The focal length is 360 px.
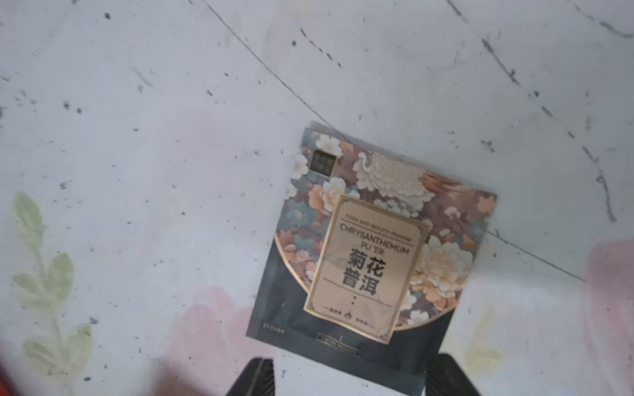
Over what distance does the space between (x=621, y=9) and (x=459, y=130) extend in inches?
2.68

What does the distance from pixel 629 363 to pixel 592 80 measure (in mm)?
104

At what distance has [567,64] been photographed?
122mm

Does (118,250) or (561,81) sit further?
(118,250)

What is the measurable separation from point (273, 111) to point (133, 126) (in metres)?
0.06

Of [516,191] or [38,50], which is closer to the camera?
[516,191]

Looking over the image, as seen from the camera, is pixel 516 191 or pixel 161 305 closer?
pixel 516 191

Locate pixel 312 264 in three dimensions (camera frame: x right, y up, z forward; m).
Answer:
(-0.001, -0.026, 0.156)

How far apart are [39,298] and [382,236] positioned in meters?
0.17

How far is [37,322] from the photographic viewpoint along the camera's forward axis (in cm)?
19.3

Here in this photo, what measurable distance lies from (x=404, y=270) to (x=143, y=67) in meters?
0.14

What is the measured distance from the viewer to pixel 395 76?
136 millimetres

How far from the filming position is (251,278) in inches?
6.46

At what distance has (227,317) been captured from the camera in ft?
0.56

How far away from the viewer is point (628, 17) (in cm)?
11.5

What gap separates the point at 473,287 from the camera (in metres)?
0.14

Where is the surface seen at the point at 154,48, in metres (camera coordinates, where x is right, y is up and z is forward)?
(-0.068, 0.060, 0.155)

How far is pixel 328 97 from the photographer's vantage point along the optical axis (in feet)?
0.47

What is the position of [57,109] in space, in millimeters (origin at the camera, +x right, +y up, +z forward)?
(-116, 38, 170)

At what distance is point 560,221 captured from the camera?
132 mm

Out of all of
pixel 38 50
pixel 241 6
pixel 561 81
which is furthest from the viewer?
pixel 38 50

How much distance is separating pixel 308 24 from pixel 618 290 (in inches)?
6.08

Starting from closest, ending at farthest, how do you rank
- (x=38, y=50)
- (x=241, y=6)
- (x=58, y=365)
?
(x=241, y=6), (x=38, y=50), (x=58, y=365)
